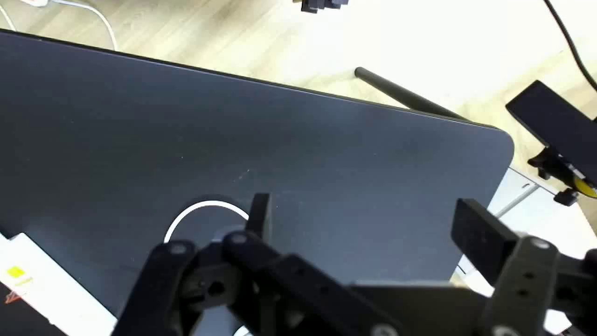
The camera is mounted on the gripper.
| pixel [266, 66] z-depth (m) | 1.263 |
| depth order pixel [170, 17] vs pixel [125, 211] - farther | pixel [170, 17] |
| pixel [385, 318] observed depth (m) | 0.073 |
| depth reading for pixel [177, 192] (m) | 0.524 |
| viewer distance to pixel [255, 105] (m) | 0.483 |
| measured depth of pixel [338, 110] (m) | 0.508 |
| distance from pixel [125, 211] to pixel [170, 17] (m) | 0.872 |
